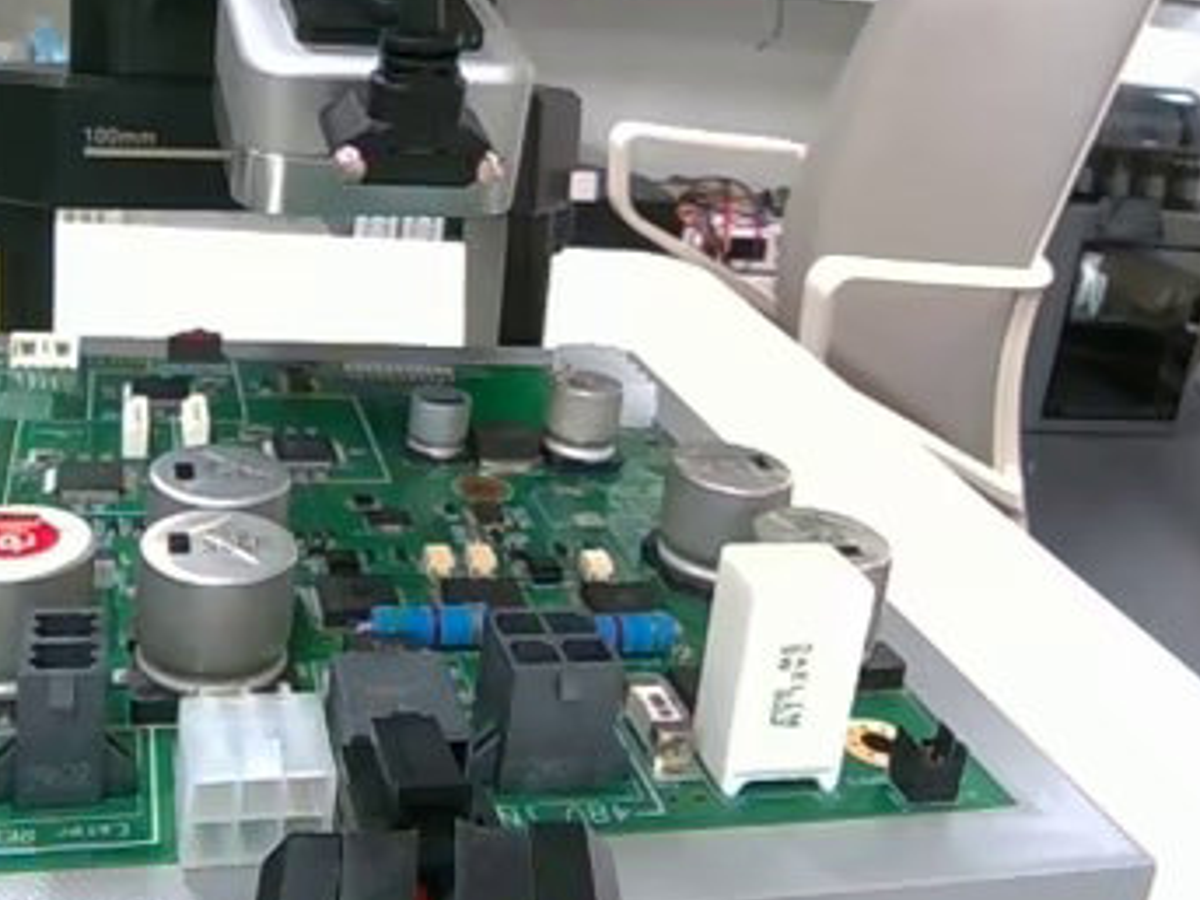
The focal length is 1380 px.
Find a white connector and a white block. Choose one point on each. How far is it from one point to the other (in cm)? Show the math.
White connector: at (257, 768), depth: about 13.9 cm
White block: at (785, 656), depth: about 15.6 cm
Gap in the image plane: about 5.8 cm
Depth gap = 15.6 - 13.9 = 1.7 cm
Total distance = sqrt(gap in the image plane^2 + depth gap^2) = sqrt(5.8^2 + 1.7^2) = 6.0 cm
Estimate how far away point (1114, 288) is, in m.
2.818
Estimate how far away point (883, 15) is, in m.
1.601
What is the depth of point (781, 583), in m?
0.156
